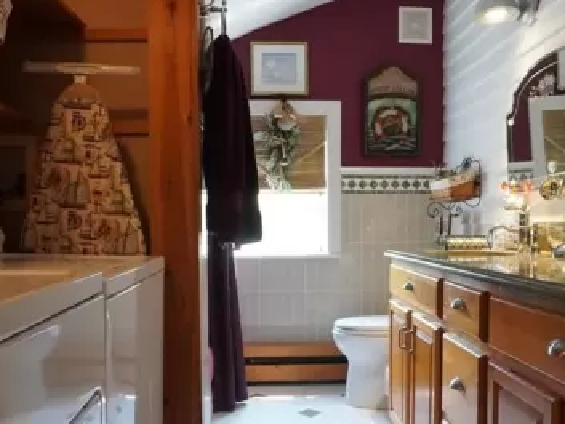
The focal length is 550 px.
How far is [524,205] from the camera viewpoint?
99.8 inches

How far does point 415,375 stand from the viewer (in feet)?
7.42

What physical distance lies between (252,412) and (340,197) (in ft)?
5.08

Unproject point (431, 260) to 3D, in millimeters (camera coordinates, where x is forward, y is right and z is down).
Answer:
(2035, 551, 181)

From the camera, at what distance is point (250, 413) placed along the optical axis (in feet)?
10.1

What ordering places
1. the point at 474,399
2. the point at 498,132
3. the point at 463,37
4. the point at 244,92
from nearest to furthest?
the point at 474,399 < the point at 244,92 < the point at 498,132 < the point at 463,37

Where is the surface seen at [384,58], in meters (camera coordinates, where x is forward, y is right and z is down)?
(3.86, 0.70, -1.04)

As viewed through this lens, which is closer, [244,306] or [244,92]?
[244,92]

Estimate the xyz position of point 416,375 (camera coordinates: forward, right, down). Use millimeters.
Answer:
(2236, 554, 674)

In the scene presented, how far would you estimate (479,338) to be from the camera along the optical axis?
1.58 meters

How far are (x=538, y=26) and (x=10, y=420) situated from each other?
8.41ft

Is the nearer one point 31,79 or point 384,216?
point 31,79

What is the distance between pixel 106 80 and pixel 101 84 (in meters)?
0.02

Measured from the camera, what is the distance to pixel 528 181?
2493 millimetres

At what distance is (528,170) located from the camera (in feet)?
8.31

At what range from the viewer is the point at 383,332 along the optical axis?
3.04 meters

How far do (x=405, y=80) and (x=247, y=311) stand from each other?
191cm

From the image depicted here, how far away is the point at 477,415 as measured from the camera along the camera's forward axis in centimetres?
157

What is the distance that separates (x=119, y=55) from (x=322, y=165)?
225 cm

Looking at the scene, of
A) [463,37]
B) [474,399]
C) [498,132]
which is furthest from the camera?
[463,37]

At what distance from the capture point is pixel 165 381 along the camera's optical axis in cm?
172

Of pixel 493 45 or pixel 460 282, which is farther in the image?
pixel 493 45

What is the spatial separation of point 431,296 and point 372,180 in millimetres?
1879
